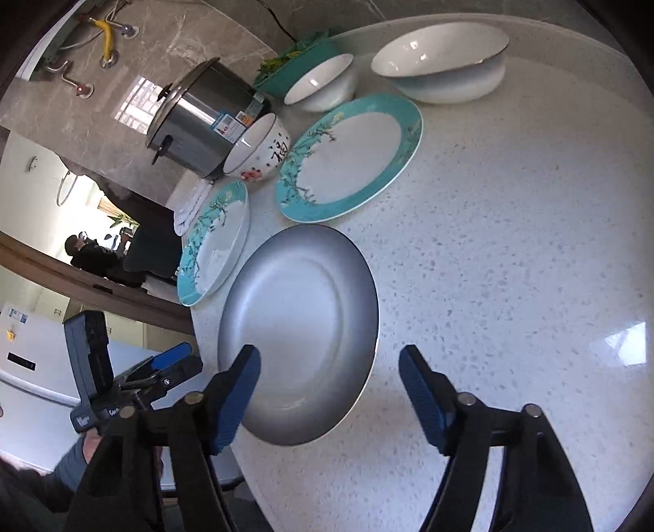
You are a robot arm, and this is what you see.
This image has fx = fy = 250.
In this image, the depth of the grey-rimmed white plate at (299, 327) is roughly 21.2 centimetres.
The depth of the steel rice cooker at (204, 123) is 34.8 centimetres.
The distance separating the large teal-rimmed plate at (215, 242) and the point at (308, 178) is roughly 20.0 centimetres.
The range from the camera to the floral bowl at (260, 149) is 26.7 centimetres.
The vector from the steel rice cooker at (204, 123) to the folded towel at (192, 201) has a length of 21.3 centimetres.
